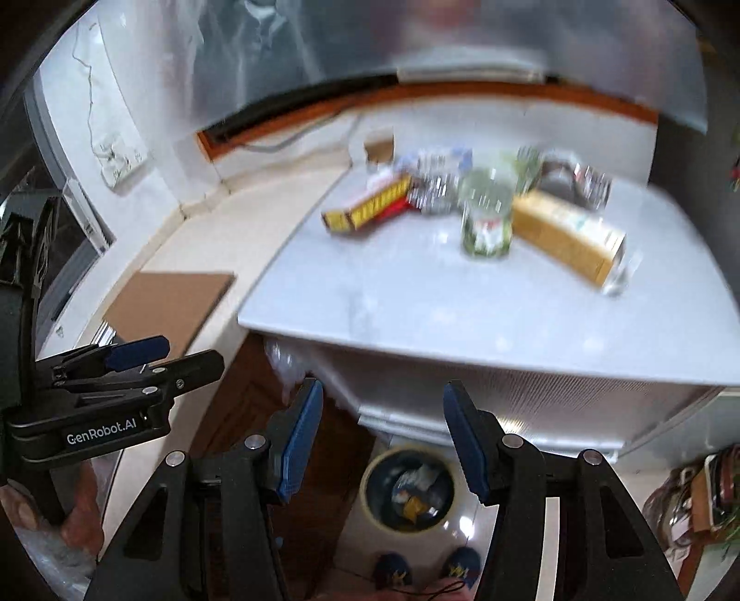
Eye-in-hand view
Query: Tell me the distance from the viewpoint to point (603, 192). A rough figure will do.
Result: 9 inches
Query: Estimate the camera's range to point (426, 359). A rough figure will do.
Result: 9 inches
Query: For this image, is the camera closer to point (152, 294) or not, when compared with point (394, 260)?
Result: no
